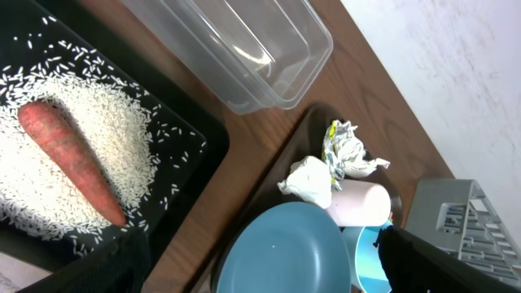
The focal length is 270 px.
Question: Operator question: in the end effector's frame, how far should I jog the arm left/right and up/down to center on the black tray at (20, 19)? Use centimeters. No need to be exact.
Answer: left: 22 centimeters, up: 7 centimeters

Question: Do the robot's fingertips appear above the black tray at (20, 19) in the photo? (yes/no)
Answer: no

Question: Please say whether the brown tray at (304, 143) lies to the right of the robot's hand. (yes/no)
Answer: yes

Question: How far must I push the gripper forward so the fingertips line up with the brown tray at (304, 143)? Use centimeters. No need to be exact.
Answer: around 30 centimeters

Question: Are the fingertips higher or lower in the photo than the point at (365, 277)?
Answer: higher

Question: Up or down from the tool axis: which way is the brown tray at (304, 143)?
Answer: down

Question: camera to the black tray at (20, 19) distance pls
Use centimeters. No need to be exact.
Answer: around 23 centimeters

